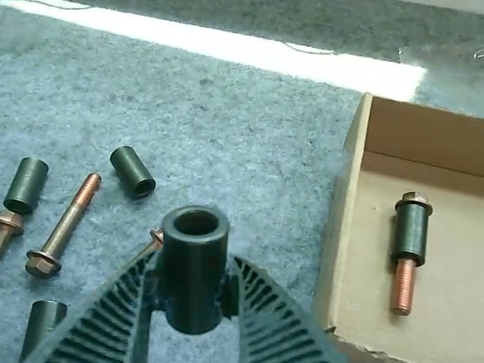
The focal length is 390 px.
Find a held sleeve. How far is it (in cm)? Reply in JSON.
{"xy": [194, 239], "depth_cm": 10.5}
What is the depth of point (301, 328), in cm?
9.1
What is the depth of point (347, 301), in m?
0.219
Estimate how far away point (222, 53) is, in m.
0.349
